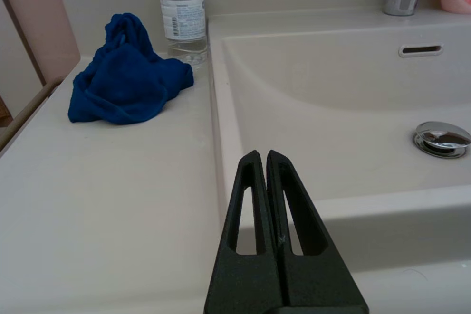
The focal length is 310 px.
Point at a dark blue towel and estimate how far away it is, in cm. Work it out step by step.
Position in the image: (127, 84)
Edge pixels: (93, 59), (155, 115)
Span in the image = sqrt((155 - 93)^2 + (115 - 59)^2) = 84 px
Physical span: about 9.3 cm
Distance from the camera = focal length * physical span / span in the image = 310 * 9.3 / 84 = 34.3 cm
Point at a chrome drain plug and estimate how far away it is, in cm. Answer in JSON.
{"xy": [441, 139], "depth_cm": 41.2}
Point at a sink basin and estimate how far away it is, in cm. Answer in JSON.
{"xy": [327, 98], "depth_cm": 46.7}
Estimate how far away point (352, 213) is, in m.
0.164
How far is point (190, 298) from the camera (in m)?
0.193
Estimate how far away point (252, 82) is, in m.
0.444
